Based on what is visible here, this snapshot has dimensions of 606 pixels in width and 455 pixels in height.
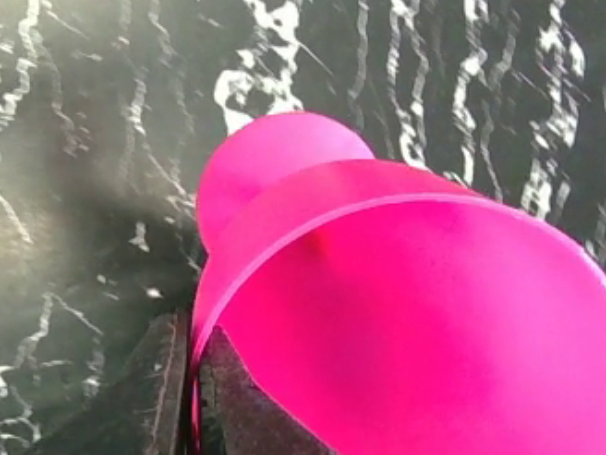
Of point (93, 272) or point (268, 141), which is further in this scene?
point (93, 272)

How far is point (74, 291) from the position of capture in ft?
1.240

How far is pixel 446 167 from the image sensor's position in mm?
530

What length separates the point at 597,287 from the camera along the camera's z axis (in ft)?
0.458

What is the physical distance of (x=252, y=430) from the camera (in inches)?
3.43

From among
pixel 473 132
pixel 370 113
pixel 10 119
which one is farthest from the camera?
pixel 473 132

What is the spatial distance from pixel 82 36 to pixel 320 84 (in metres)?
0.154

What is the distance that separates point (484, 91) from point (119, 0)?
0.283 meters

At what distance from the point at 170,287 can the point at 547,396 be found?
0.286m

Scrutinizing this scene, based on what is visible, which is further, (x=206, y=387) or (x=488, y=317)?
(x=488, y=317)

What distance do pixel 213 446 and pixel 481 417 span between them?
0.101m

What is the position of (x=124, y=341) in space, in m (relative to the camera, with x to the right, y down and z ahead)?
(-0.101, 0.065, 0.402)

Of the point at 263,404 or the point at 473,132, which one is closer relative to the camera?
the point at 263,404

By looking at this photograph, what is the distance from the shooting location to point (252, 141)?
0.277m

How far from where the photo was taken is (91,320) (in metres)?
0.387

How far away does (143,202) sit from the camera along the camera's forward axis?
1.286ft

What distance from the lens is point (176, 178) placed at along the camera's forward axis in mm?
401

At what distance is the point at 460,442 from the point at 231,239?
73 mm

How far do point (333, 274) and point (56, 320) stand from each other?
22.3 cm

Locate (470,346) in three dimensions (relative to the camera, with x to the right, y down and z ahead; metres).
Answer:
(0.038, 0.028, 0.176)

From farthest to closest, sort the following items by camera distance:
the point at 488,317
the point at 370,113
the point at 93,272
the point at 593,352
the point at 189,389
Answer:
the point at 370,113 → the point at 93,272 → the point at 488,317 → the point at 593,352 → the point at 189,389

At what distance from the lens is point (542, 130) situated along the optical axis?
0.584 meters

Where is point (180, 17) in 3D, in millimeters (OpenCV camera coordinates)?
(-66, -112, 384)
